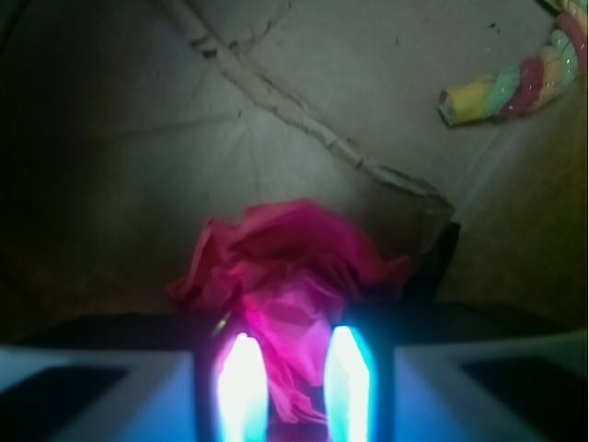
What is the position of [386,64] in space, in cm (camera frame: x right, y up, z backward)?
(3.8, 5.7, -10.6)

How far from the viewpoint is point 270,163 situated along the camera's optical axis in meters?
0.11

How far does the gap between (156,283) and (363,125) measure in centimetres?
9.6

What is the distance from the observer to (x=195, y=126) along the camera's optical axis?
10.4cm

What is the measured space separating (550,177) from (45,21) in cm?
18.2

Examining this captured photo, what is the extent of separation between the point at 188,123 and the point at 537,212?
0.438 feet

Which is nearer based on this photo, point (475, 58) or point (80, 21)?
point (80, 21)

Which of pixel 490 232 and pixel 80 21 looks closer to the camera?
pixel 80 21

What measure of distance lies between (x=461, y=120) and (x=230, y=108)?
8.4 cm

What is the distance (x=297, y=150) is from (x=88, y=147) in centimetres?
7.2

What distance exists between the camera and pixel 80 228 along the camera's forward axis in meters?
0.11

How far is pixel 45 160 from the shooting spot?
0.328 feet

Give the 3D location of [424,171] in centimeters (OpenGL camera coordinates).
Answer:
(5.5, 2.0, -11.4)

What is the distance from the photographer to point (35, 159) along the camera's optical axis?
99 mm

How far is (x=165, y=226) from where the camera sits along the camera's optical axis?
111 millimetres

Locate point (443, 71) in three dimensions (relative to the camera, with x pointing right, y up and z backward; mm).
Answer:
(60, 57, -107)

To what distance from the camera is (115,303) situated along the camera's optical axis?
0.11 m

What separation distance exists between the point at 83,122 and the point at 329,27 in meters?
0.09

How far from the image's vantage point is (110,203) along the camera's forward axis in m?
0.11

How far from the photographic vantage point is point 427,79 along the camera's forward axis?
108 mm
